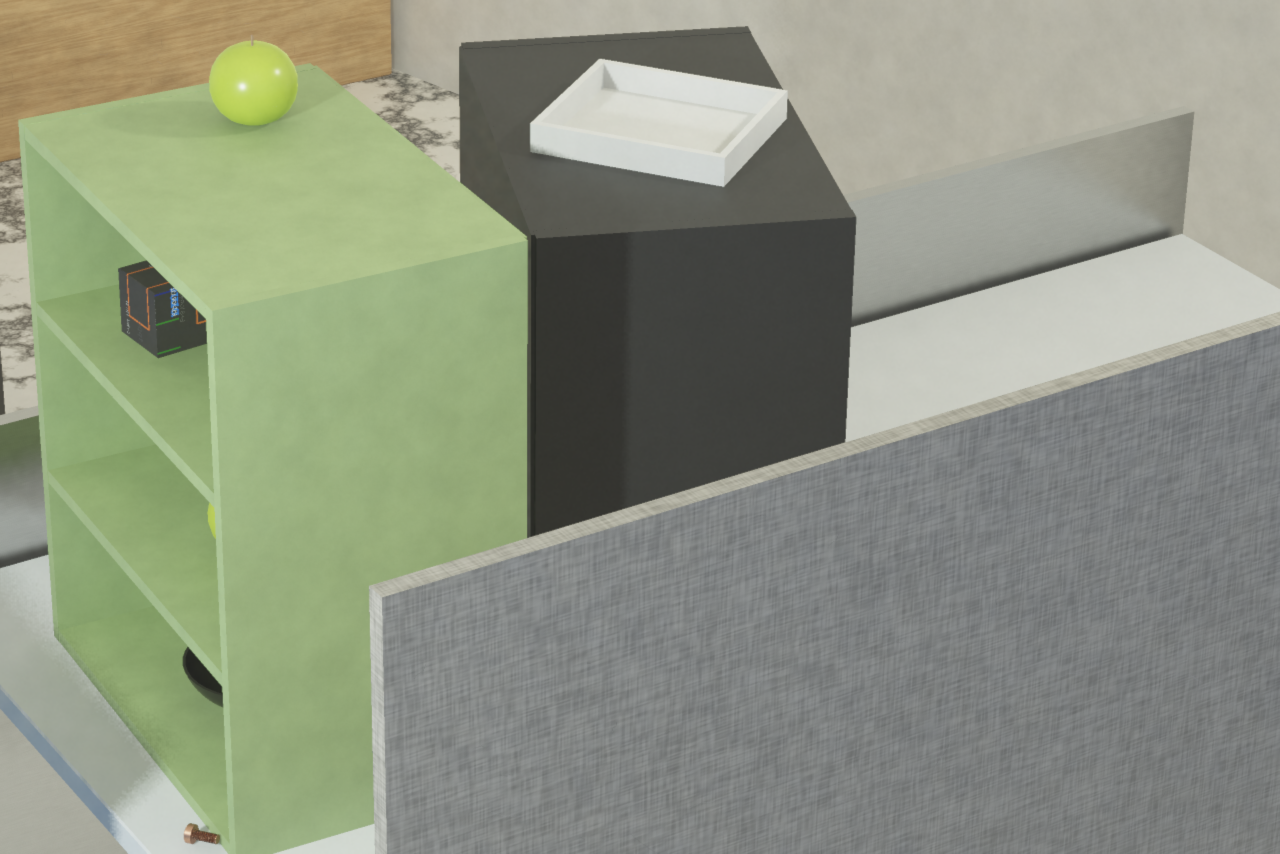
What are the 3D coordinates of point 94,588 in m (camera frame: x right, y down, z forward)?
(-0.552, 0.163, 3.712)

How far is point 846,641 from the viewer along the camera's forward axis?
3088 millimetres

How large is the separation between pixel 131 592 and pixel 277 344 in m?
0.658

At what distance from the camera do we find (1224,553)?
331.0cm

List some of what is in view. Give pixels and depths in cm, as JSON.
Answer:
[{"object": "bolt", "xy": [199, 835], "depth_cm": 340.2}]

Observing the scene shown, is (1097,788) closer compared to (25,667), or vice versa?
(1097,788)

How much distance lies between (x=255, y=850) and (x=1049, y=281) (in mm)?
1511

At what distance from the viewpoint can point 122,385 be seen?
3.388 metres

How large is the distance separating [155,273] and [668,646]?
2.432 ft

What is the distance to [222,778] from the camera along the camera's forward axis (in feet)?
11.424

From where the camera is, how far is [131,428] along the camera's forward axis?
3653 mm

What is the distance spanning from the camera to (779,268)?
3429 mm

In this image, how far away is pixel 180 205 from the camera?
329.8 centimetres

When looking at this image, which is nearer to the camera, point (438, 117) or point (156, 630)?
point (156, 630)

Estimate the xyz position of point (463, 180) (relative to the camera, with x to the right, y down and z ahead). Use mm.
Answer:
(-183, -256, 3812)

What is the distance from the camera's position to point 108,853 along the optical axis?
410.0cm

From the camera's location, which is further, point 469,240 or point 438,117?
point 438,117

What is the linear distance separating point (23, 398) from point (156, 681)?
2.243m
